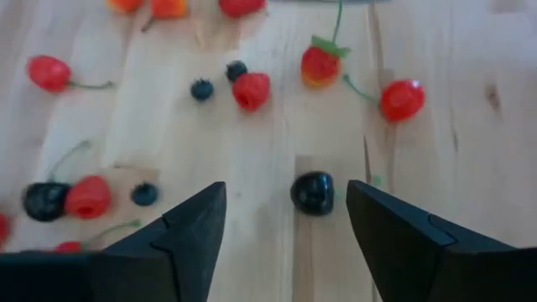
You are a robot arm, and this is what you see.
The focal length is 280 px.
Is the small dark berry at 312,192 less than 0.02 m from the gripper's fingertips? no
